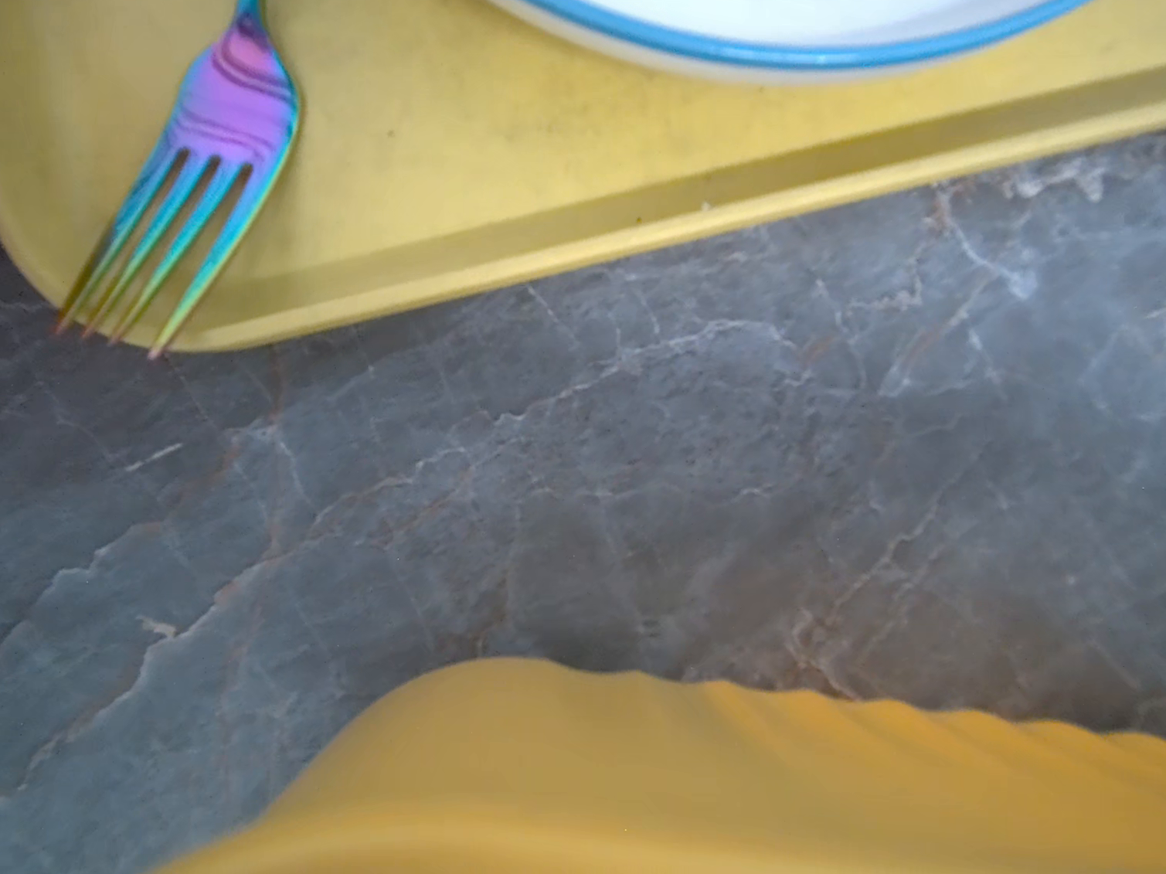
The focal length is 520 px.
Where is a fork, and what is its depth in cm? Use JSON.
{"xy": [225, 139], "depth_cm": 9.6}
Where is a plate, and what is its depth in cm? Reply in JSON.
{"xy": [771, 17], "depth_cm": 9.0}
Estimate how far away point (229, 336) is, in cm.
9.0
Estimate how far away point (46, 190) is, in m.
0.092
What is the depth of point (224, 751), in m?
0.099
